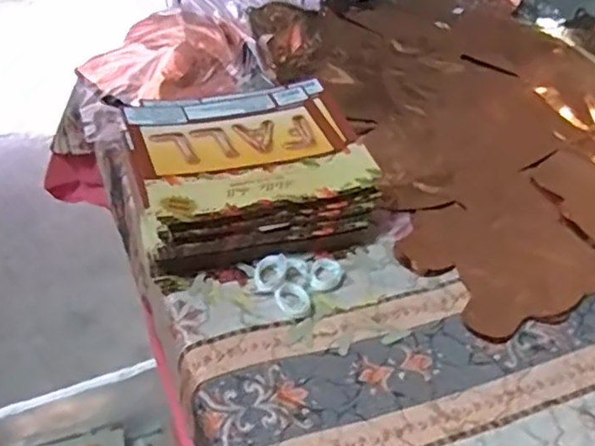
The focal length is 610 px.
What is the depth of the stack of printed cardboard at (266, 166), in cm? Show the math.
Endpoints: (142, 206), (378, 166)
True span ≈ 23.1 cm
Span in the image = √((378 - 142)² + (206 - 166)²) = 239 px
Depth = focal length · true span / span in the image = 610 · 23.1 / 239 = 59.0 cm
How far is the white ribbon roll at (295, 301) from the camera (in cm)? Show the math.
Endpoints: (280, 286), (307, 316)
True span ≈ 3.5 cm
Span in the image = √((307 - 280)² + (316 - 286)²) = 40 px
Depth = focal length · true span / span in the image = 610 · 3.5 / 40 = 53.4 cm
